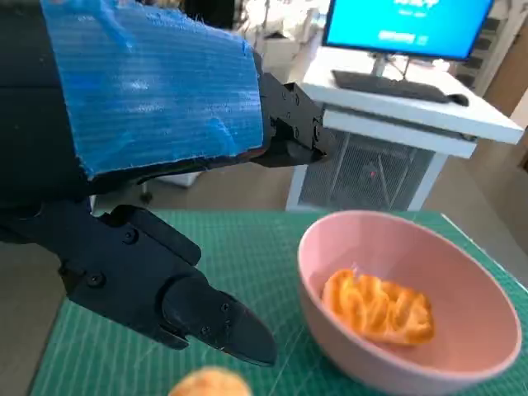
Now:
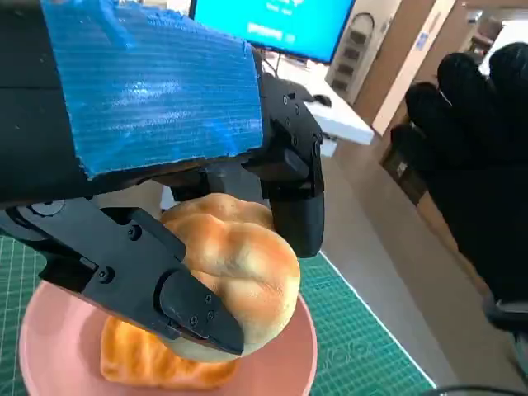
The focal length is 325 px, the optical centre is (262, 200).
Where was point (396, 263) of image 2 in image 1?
out of view
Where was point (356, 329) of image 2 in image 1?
out of view
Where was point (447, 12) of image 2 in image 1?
out of view
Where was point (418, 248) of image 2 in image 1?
out of view
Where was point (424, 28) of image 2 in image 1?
out of view
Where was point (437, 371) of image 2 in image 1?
out of view
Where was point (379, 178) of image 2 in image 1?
[518, 182]
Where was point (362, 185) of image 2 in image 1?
[495, 190]
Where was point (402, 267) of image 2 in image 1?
out of view
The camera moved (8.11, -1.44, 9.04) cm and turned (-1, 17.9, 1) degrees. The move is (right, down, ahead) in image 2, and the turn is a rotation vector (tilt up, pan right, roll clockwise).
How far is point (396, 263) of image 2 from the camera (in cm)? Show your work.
Match in image 1: out of view, so can't triangulate
Estimated depth ≈ 192.8 cm
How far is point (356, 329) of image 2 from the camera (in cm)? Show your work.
Match in image 1: out of view, so can't triangulate
Estimated depth ≈ 39.6 cm
